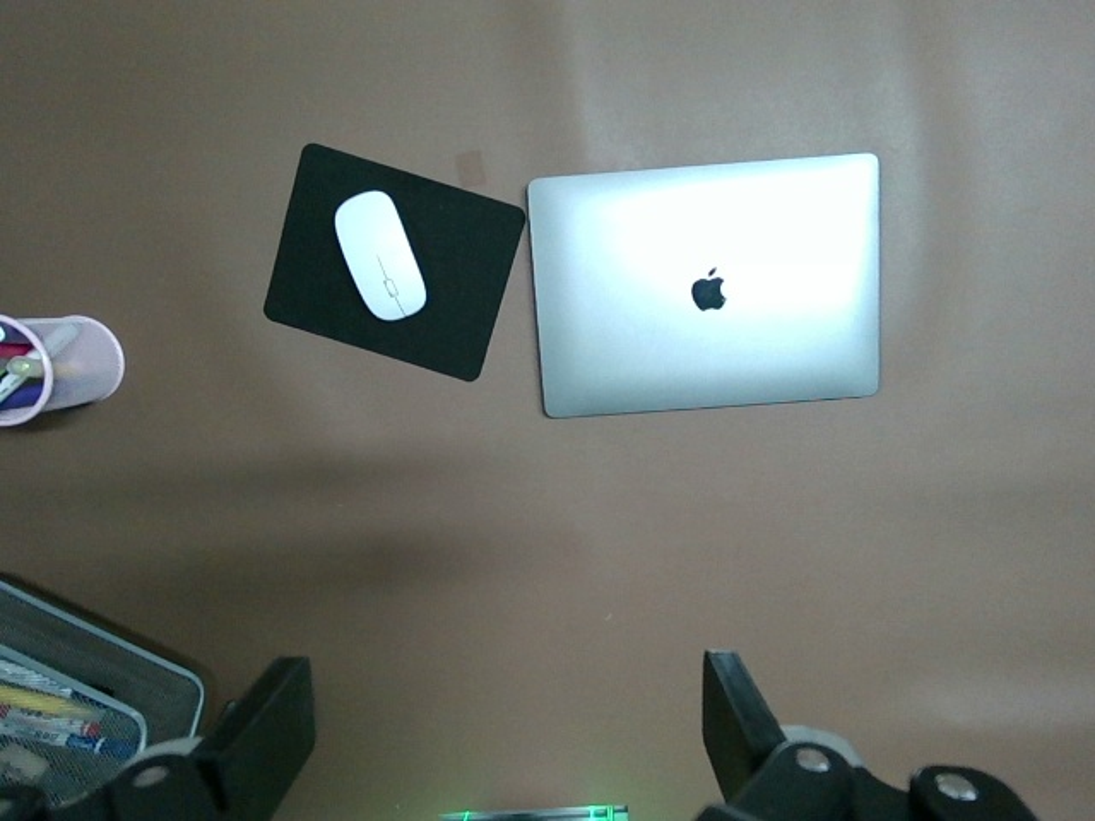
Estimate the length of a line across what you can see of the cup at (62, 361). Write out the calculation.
Physical size ≈ 8.0 cm
Edge pixels: (62, 318), (62, 407)
Apparent size = 407 - 318 = 89 px
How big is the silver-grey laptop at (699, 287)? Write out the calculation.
Physical size ≈ 30.2 cm
Edge pixels: (537, 299), (878, 274)
Apparent size = √((878 - 537)² + (299 - 274)²) = 342 px
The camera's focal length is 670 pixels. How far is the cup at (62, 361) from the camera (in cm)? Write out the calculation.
Depth = focal length × physical size / apparent size = 670 × 8.0 / 89 = 60.2 cm
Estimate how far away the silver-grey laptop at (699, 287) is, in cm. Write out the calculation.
Depth = focal length × physical size / apparent size = 670 × 30.2 / 342 = 59.2 cm
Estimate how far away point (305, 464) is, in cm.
63.0
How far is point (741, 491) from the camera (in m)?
0.621
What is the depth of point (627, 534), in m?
0.631
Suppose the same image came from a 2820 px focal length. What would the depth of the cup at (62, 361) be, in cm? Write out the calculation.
Depth = focal length × physical size / apparent size = 2820 × 8.0 / 89 = 253.5 cm
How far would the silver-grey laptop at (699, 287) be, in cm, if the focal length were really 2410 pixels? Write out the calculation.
Depth = focal length × physical size / apparent size = 2410 × 30.2 / 342 = 212.8 cm
